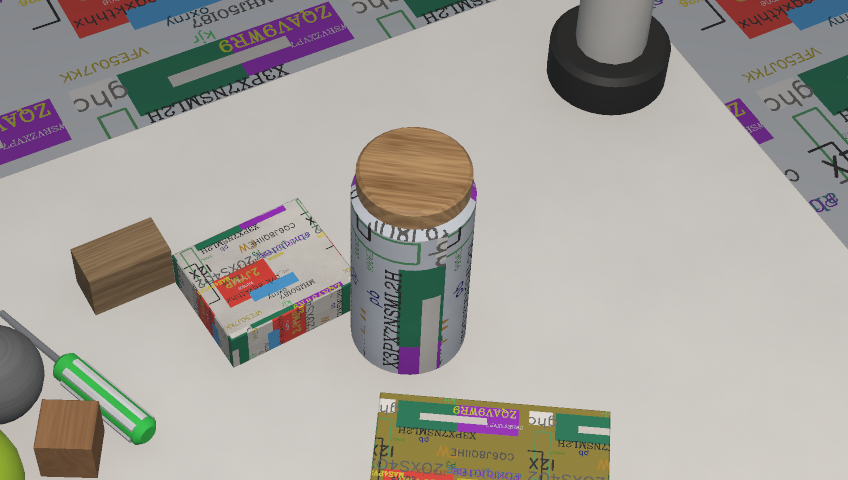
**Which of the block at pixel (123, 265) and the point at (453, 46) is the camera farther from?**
the point at (453, 46)

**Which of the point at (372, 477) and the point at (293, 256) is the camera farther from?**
the point at (293, 256)

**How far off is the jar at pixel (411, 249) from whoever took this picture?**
roughly 964 mm

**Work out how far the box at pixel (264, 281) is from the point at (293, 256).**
roughly 25 mm

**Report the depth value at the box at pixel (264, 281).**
roughly 1068 mm

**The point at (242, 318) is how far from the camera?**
roughly 1051 mm

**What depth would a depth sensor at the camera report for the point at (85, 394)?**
roughly 1031 mm

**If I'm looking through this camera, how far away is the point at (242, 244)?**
roughly 1085 mm

